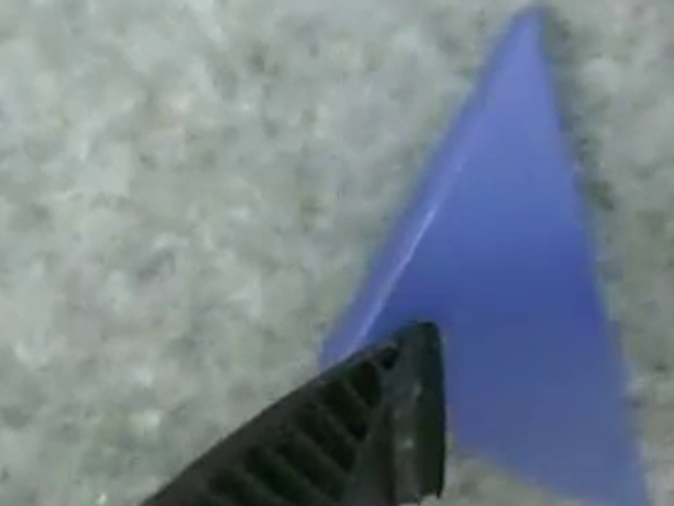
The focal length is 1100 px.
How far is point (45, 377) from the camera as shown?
0.460ft

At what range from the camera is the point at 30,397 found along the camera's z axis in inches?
5.55

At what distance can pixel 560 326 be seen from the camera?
0.133 m

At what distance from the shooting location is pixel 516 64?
121 millimetres

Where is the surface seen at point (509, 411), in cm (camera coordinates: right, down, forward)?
(2.1, 2.0, 13.8)

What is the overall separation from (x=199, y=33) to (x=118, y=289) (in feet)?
0.106

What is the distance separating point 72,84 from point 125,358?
0.034 metres

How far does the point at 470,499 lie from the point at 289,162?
5.3cm

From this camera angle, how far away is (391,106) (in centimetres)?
12.9

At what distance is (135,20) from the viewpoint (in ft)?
0.410

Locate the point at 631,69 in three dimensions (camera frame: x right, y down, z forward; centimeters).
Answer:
(3.5, -2.2, 12.8)

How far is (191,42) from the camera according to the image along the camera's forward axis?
126 millimetres

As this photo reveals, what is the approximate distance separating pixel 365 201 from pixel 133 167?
0.087 feet

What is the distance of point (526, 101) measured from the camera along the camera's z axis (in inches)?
4.79

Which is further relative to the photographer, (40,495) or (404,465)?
(40,495)
